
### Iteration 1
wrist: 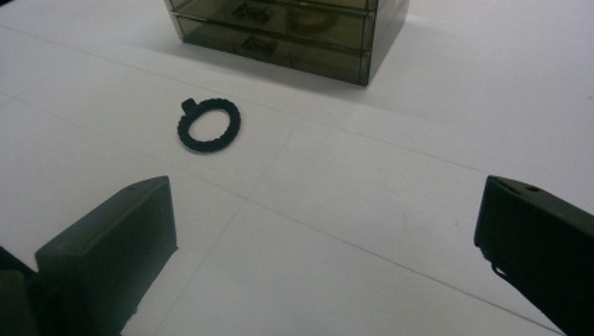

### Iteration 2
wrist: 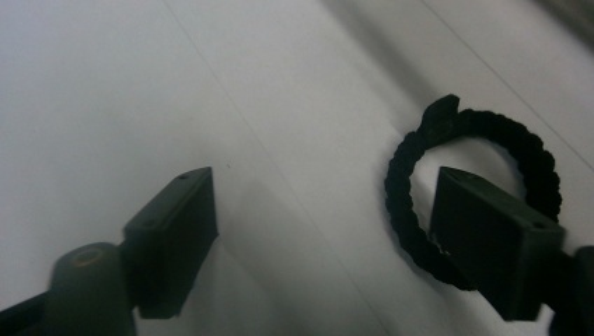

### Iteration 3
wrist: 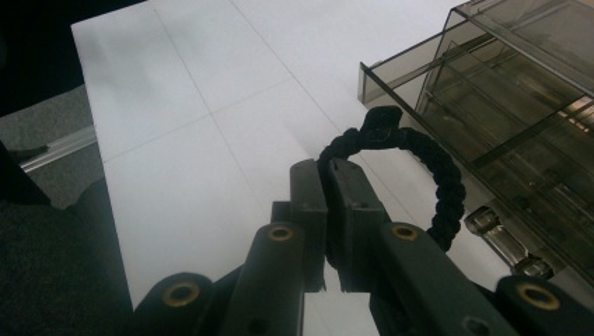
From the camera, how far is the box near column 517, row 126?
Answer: Approx. 179 mm
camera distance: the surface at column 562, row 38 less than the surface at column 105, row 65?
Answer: Yes
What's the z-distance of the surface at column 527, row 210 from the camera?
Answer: Approx. 199 mm
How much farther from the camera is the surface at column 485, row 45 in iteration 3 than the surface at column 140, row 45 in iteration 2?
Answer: 46 mm
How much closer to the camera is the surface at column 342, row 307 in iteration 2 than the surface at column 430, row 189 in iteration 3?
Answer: 131 mm
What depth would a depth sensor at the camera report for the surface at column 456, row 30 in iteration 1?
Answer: Approx. 334 mm
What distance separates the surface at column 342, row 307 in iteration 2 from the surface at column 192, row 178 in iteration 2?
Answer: Approx. 63 mm
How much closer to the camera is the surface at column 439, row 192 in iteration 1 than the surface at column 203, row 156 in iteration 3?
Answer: 53 mm
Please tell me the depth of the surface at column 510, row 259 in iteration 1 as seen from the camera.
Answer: Approx. 79 mm
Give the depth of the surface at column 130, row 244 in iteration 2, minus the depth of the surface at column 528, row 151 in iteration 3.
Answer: -116 mm
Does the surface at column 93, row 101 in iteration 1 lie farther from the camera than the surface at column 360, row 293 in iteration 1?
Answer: Yes
